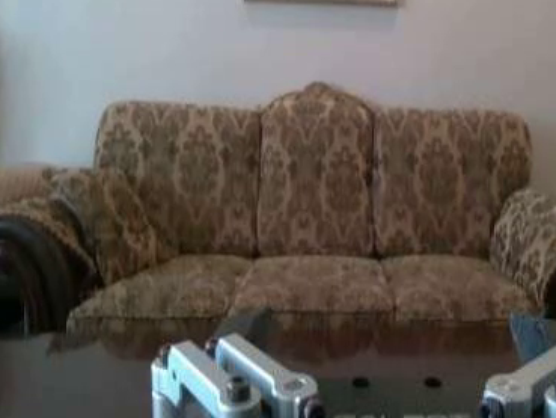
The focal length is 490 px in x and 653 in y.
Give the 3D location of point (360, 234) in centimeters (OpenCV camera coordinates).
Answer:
(38.2, 8.6, 222.7)

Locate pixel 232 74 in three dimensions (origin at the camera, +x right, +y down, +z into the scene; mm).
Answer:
(-225, -524, 2588)

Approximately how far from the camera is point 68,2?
8.662ft

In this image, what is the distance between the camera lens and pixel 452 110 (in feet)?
7.418

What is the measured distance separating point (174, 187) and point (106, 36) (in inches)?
30.68

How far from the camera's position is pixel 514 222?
195.5cm

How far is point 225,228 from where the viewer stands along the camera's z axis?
2.289 meters

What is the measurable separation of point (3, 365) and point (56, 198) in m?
0.813

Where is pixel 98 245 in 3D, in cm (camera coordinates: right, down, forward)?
(-63.6, 9.2, 191.9)

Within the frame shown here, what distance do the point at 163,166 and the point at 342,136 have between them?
0.821 m

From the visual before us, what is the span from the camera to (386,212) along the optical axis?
2209 mm

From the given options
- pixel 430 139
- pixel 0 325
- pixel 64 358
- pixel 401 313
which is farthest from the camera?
pixel 430 139

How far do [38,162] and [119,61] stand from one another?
56.9 cm

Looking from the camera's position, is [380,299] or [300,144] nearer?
[380,299]

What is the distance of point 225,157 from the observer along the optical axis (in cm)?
231.6

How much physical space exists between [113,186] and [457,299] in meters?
1.365

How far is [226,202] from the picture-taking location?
2.299 metres

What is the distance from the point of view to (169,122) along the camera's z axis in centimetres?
235.4

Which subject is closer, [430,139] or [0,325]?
[0,325]

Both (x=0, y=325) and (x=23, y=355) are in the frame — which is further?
(x=0, y=325)

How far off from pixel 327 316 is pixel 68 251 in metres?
0.916

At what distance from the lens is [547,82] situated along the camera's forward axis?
2406 millimetres

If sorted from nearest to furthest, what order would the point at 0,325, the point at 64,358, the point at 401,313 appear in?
the point at 64,358
the point at 401,313
the point at 0,325
